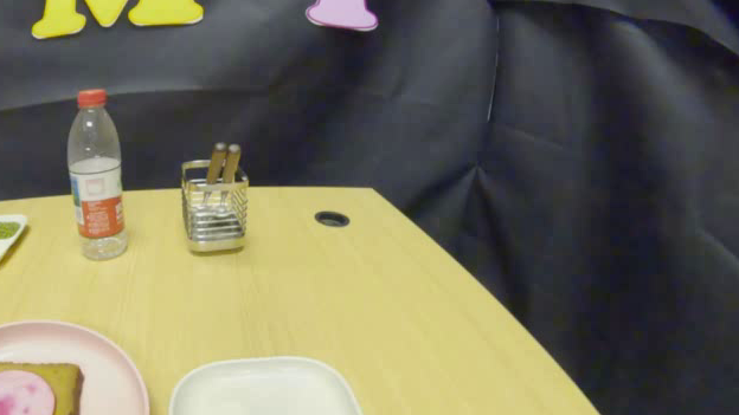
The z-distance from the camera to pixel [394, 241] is 57.3 cm.
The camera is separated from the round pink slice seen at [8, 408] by 13.5 cm.
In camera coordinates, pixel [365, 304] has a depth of 40.9 cm.
